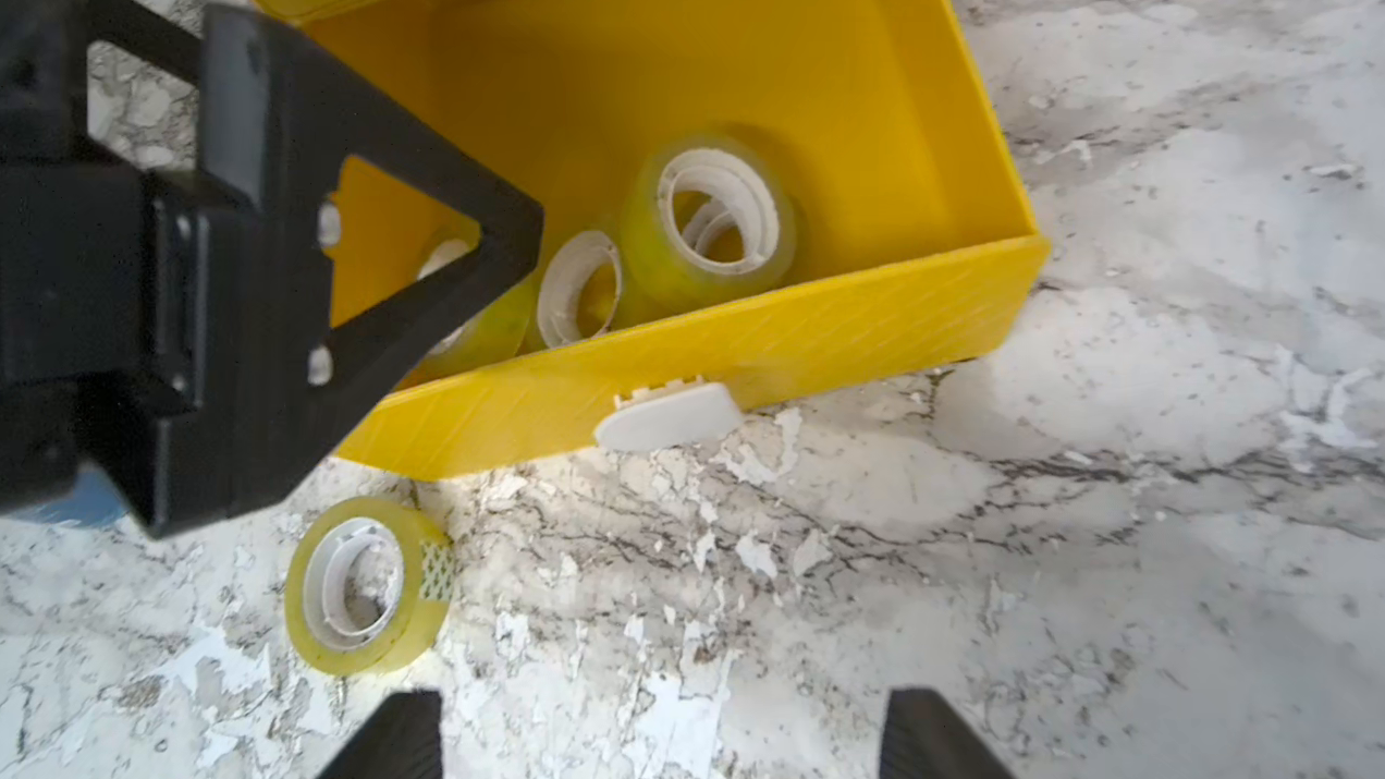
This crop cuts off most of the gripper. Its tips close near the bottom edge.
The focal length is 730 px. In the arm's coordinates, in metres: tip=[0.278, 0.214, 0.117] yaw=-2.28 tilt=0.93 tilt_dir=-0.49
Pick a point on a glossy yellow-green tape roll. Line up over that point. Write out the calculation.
Glossy yellow-green tape roll: pixel (369, 579)
Spot straight below the gripper: (761, 715)
Gap right in the picture ~ -0.124 m
Gap up in the picture ~ 0.034 m
Picture right, in the arm's axes = (cos(yaw), sin(yaw)) = (cos(-2.28), sin(-2.28)) = (-0.651, -0.759)
Picture up, in the arm's axes = (-sin(yaw), cos(yaw)) = (0.759, -0.651)
Move = gap right * picture right + gap up * picture up = -0.124 * (-0.651, -0.759) + 0.034 * (0.759, -0.651) = (0.107, 0.072) m
Target = tip + move = (0.278, 0.214) + (0.107, 0.072) = (0.385, 0.286) m
Length of the move = sqrt(0.107**2 + 0.072**2) = 0.129 m
Already lined up (within 0.02 m)? 0.129 >= 0.02, so no
